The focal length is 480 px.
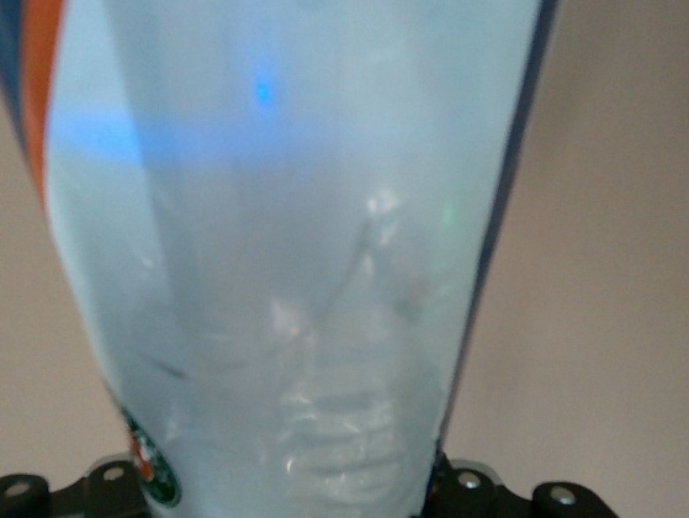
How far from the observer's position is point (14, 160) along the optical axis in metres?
0.224

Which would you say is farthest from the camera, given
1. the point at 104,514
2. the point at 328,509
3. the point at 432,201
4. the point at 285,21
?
the point at 432,201

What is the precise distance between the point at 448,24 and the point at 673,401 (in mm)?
205

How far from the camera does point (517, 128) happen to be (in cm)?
20.7

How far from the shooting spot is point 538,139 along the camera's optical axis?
203 mm

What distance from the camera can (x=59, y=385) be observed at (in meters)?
0.260

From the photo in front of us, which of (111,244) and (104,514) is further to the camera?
(111,244)

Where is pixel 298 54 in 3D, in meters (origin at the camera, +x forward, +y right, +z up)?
(0.174, -0.017, 0.074)

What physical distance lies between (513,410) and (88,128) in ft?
0.757

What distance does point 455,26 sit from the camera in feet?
0.598

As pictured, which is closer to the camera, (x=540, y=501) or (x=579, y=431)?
(x=540, y=501)

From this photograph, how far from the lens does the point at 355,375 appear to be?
0.546ft

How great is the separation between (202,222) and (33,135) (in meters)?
0.090

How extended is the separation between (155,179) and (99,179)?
2.3cm

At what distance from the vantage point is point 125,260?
171mm

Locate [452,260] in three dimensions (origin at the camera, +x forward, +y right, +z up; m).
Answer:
(0.212, 0.048, -0.001)

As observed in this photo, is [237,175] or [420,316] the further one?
[420,316]

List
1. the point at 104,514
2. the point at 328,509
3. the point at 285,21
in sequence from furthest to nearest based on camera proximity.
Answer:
the point at 285,21 > the point at 328,509 > the point at 104,514

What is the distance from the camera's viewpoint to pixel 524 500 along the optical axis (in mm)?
113

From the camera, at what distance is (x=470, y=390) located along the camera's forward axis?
241mm

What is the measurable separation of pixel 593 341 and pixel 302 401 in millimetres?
150

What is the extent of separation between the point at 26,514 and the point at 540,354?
0.691ft

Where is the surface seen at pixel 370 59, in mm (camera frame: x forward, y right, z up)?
(178, 10, 74)
